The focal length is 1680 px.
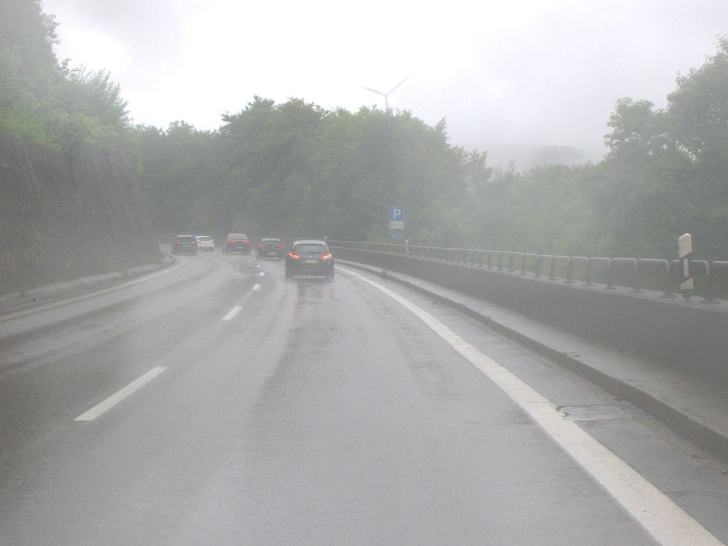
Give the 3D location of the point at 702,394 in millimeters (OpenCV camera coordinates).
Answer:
(2972, 1058, 14733)

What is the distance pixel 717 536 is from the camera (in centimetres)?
854

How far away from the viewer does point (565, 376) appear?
739 inches

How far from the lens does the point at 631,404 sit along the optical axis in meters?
15.2

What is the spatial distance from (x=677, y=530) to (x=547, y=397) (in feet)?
24.0

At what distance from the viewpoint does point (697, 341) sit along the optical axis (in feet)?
54.6

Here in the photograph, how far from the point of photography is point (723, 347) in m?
15.2

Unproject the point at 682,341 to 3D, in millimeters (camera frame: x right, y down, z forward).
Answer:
(3204, 687, 16866)

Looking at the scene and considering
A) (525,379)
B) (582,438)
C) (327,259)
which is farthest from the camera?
(327,259)

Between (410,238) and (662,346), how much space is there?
5693 centimetres

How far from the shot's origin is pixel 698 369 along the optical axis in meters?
16.5

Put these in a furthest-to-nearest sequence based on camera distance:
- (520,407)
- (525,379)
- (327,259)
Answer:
(327,259) > (525,379) > (520,407)

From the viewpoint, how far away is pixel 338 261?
6105 centimetres

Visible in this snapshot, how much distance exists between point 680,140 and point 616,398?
4804 centimetres

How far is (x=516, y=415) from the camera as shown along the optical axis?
573 inches

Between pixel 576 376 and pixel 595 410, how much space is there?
3815mm

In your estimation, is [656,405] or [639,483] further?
[656,405]

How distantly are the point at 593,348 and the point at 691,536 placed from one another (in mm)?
12541

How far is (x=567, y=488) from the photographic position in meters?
10.4

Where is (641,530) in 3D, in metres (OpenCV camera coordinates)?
(1.45, 1.33, 8.78)

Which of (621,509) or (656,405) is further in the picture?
(656,405)

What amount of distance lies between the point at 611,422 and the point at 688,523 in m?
4.92

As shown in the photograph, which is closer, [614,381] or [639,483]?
[639,483]
